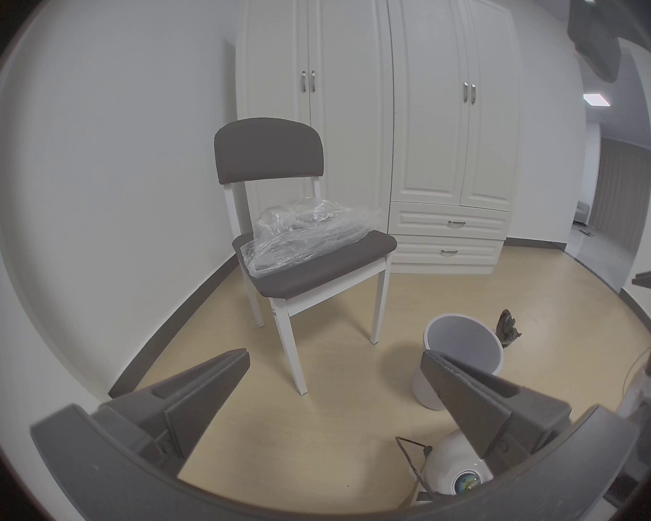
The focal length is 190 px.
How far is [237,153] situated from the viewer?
499 mm

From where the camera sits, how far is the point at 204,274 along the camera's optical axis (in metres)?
0.978

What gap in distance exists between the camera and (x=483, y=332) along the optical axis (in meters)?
0.429

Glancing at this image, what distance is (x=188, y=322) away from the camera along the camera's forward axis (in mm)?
815

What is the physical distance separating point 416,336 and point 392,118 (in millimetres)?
989

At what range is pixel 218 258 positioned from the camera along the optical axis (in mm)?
1113

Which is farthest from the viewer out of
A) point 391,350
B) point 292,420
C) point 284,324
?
point 391,350

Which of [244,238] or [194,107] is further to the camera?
[194,107]

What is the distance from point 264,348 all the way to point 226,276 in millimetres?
673

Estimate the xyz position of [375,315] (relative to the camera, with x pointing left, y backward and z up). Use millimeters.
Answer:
(-174, -643, -192)

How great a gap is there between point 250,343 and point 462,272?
127.5cm

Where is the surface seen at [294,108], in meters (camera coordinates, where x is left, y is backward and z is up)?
(0.157, -0.769, 0.737)

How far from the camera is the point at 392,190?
905mm

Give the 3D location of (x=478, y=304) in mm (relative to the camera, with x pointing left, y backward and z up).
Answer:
(-810, -824, -236)

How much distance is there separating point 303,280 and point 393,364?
51.7 cm

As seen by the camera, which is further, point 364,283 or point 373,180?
point 364,283

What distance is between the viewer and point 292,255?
1.216 feet

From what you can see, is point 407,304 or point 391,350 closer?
point 391,350

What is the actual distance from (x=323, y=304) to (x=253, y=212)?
0.657 metres

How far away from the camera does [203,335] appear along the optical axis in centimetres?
75.3

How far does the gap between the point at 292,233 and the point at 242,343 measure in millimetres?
589

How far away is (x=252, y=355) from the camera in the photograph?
676mm

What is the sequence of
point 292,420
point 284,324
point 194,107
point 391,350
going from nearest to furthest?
1. point 284,324
2. point 292,420
3. point 391,350
4. point 194,107
